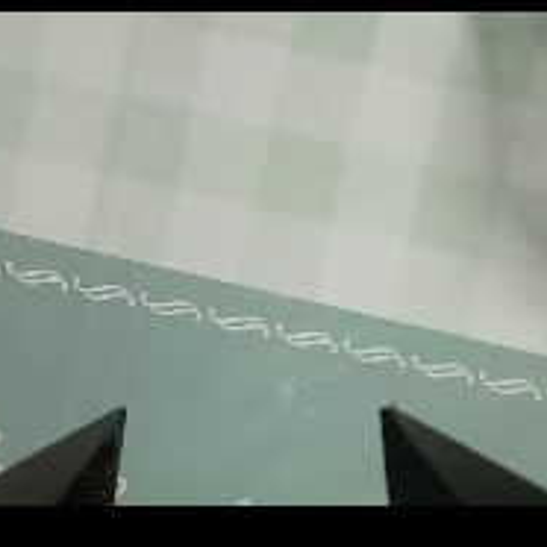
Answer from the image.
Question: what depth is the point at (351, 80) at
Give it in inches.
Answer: 14.0 in.

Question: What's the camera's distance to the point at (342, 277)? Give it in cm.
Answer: 35.9 cm.

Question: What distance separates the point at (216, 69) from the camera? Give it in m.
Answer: 0.355 m.

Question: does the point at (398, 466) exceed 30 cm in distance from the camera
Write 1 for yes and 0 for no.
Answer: 0

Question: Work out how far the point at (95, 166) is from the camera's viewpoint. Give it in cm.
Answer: 35.6 cm.

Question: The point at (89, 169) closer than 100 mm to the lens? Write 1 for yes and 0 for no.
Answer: 0

